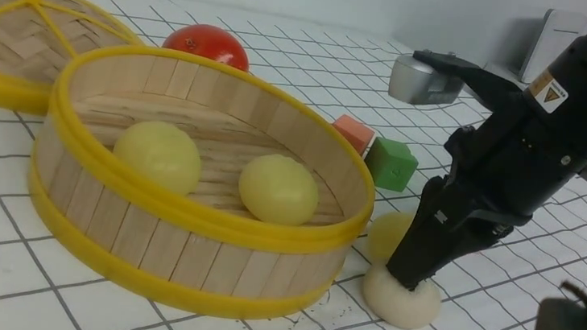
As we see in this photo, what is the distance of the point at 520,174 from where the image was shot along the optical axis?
424mm

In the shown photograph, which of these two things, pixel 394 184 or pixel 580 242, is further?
pixel 580 242

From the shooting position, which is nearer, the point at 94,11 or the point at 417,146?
the point at 94,11

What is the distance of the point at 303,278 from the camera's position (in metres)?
0.438

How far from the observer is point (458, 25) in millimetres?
1331

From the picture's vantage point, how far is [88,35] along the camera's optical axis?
59.4cm

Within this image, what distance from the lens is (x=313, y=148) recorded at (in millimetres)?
567

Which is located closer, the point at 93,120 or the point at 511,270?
the point at 93,120

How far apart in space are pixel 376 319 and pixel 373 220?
136 millimetres

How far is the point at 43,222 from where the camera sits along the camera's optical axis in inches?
16.84

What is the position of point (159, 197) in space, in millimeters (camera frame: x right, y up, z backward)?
(-72, -17, -388)

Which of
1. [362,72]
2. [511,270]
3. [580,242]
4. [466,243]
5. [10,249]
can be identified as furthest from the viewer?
[362,72]

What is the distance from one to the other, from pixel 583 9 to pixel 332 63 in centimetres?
90.0

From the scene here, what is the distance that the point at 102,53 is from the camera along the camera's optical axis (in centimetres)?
50.3

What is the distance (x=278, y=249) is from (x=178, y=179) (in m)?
0.076

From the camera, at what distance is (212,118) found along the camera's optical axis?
22.39 inches

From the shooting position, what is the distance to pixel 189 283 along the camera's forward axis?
409mm

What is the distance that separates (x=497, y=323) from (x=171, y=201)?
0.953 ft

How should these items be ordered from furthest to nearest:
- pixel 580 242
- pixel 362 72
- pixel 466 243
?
pixel 362 72 → pixel 580 242 → pixel 466 243

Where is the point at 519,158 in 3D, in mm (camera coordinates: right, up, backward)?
(132, 4, -422)

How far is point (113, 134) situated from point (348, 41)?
0.667m

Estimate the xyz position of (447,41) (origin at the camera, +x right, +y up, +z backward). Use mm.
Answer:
(284, 228, -1340)

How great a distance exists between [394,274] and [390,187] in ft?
0.635
